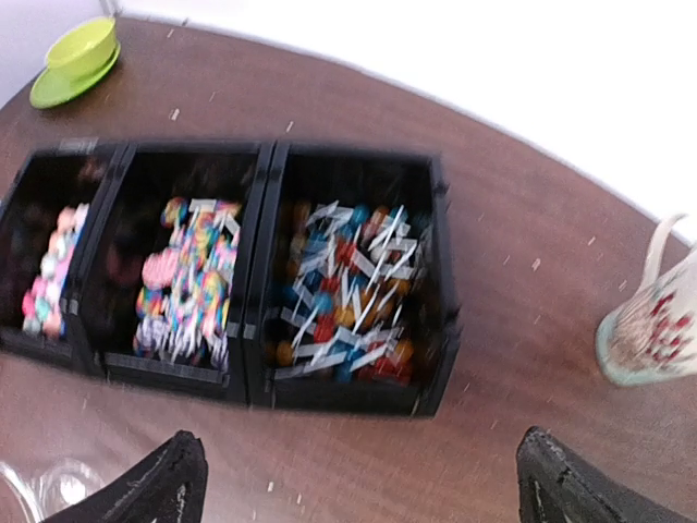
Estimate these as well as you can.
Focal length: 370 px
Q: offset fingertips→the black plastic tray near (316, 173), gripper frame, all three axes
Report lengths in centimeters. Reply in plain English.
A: Approximately 3 cm left, 4 cm up and 21 cm forward.
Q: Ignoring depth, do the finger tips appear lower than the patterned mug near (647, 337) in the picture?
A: Yes.
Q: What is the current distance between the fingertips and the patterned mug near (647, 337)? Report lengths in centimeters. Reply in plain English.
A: Approximately 26 cm.
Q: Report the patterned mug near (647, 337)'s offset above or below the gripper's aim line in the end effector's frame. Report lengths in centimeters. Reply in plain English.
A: The gripper's vertical error to the patterned mug near (647, 337), expressed in its own frame, is 6 cm down.
